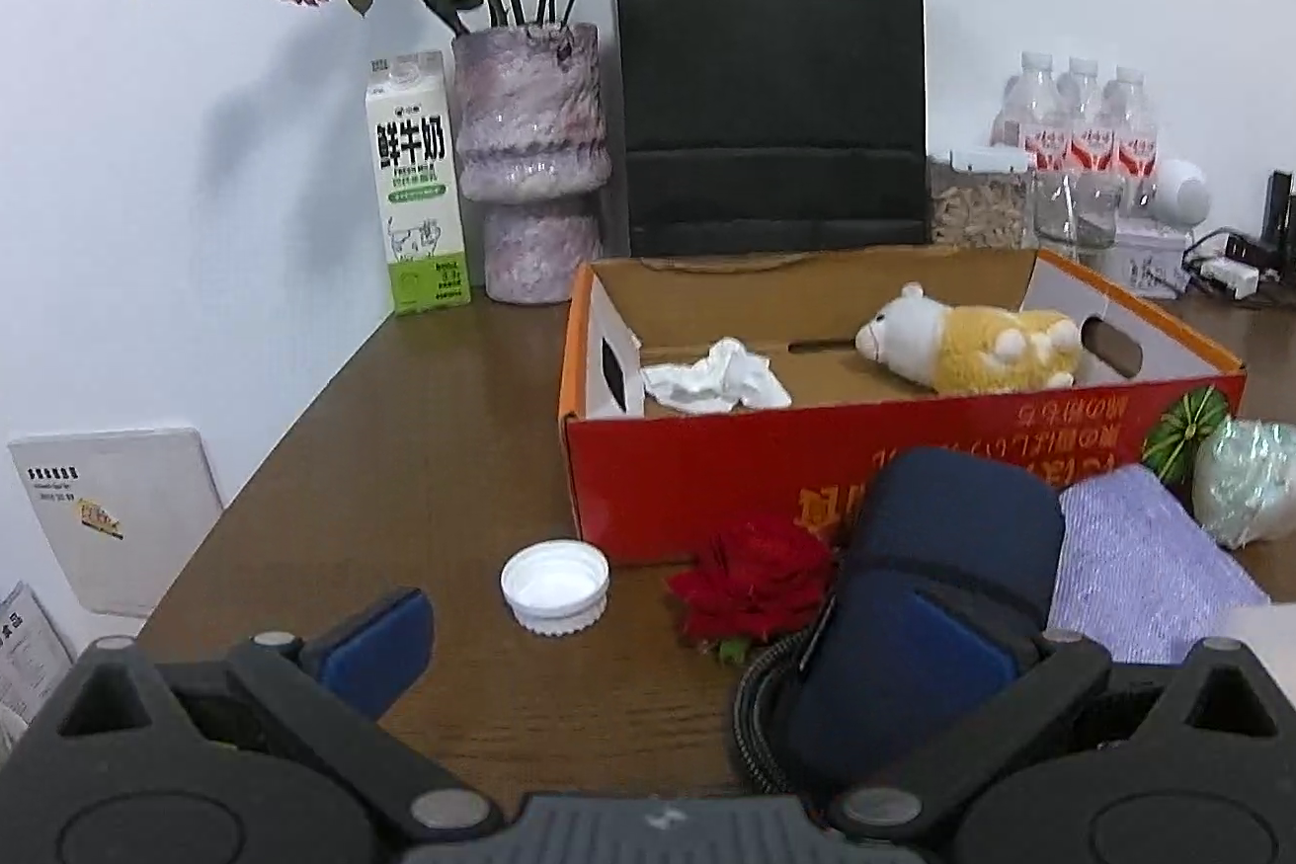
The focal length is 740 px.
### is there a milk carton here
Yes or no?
yes

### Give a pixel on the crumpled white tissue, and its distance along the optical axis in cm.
<721, 374>, 43.0 centimeters

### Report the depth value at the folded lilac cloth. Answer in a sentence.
By my estimate, the folded lilac cloth is 23.6 centimeters from the camera.

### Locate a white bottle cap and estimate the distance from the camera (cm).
<555, 587>, 27.0 centimeters

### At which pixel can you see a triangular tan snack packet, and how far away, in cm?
I don't see any triangular tan snack packet in this image.

